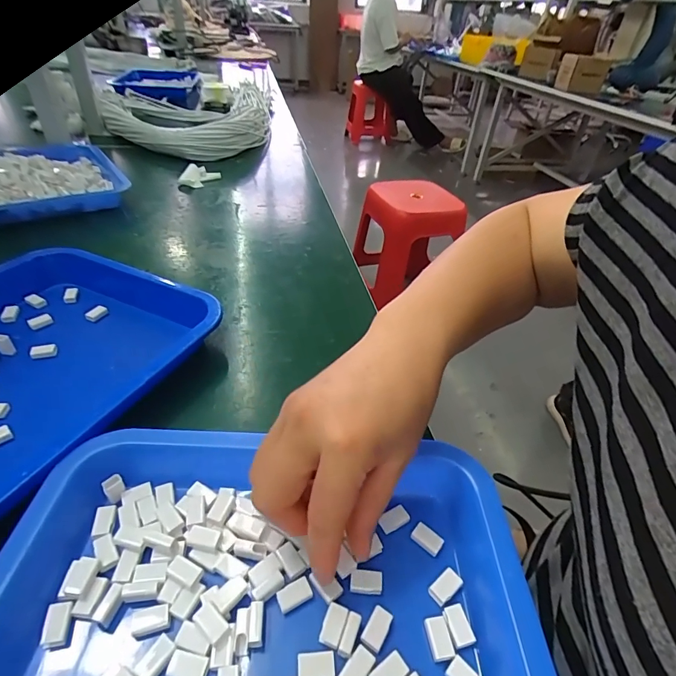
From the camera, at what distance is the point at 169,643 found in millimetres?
198

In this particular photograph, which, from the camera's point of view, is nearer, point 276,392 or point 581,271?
point 581,271

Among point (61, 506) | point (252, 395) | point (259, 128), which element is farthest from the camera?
point (259, 128)

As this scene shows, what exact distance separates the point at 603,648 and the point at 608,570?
0.028m

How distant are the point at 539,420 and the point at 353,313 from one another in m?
1.170

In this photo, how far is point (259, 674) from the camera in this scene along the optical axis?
0.639 ft

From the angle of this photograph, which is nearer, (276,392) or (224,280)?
(276,392)

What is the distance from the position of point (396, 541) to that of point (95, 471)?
0.188 m

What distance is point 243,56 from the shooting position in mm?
2071

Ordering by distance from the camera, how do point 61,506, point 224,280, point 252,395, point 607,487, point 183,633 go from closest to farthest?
1. point 607,487
2. point 183,633
3. point 61,506
4. point 252,395
5. point 224,280

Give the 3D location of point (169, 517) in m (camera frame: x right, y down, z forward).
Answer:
(-0.100, 0.107, 0.241)

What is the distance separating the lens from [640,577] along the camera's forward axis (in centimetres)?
15.0

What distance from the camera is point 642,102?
2179 millimetres

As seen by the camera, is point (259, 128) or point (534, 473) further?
point (534, 473)

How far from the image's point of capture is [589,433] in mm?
212

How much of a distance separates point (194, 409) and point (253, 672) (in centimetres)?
18.2

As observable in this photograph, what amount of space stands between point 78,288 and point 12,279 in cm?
5.8

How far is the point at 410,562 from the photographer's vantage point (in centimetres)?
23.6

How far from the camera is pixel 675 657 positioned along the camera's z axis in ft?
0.430

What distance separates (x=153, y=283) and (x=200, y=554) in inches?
10.25

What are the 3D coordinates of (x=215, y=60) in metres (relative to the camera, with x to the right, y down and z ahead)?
(-0.628, -1.426, 2.090)

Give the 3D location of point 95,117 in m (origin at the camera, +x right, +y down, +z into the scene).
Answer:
(-0.526, -0.478, 0.882)

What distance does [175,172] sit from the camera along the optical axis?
29.10 inches
